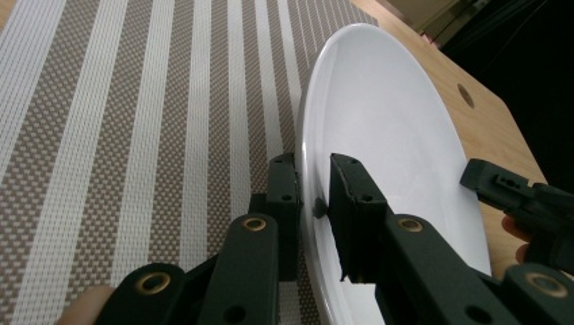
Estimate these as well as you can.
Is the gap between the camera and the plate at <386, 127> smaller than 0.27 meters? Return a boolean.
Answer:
True
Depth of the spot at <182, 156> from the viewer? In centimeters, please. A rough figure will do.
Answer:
Depth: 13 centimeters.
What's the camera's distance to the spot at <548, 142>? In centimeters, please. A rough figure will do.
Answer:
Maybe 106 centimeters.
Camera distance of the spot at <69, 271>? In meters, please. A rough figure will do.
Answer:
It's roughly 0.09 meters from the lens.
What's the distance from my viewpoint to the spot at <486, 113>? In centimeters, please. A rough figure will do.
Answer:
It's 52 centimeters away.
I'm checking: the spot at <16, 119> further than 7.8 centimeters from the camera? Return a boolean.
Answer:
True
